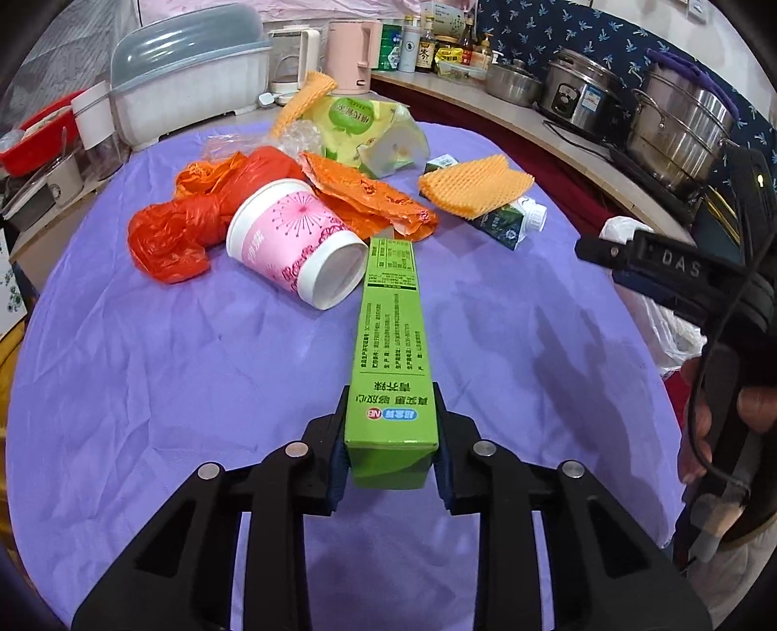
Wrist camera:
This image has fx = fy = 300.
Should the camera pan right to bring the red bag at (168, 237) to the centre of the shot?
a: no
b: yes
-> a
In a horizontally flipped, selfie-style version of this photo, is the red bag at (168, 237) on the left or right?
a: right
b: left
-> a
